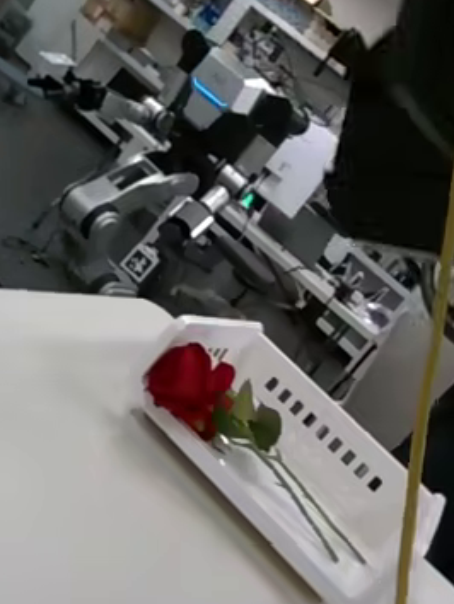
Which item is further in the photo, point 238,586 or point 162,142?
point 162,142

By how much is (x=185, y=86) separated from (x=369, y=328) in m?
1.277

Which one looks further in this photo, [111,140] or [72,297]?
[111,140]

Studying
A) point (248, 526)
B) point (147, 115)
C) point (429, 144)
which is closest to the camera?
point (429, 144)

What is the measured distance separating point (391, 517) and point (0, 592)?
1.919 ft

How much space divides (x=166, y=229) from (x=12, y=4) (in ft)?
15.817

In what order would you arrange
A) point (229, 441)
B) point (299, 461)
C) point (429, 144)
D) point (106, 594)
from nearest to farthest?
1. point (429, 144)
2. point (106, 594)
3. point (229, 441)
4. point (299, 461)

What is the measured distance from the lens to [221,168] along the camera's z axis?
7.443 feet

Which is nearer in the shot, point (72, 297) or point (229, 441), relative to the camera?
point (229, 441)

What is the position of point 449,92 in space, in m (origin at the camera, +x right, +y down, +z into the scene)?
(0.044, -0.041, 0.130)

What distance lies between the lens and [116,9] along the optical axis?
20.040 ft

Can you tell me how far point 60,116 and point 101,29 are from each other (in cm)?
92.6

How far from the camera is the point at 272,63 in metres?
2.285

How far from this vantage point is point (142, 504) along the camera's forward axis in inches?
24.54

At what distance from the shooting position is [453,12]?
0.129 meters

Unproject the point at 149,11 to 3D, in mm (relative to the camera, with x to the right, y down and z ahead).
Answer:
(-682, -2587, 6075)

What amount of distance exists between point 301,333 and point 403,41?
4103 millimetres

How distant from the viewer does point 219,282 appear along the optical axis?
4472 millimetres

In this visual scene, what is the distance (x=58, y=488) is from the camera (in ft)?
1.853

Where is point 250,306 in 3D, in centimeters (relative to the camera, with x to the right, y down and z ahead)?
(14.9, 2.9, 422.4)

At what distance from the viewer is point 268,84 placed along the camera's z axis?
224.1cm

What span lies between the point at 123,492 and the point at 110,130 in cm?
535.8

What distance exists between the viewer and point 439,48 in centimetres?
12.8
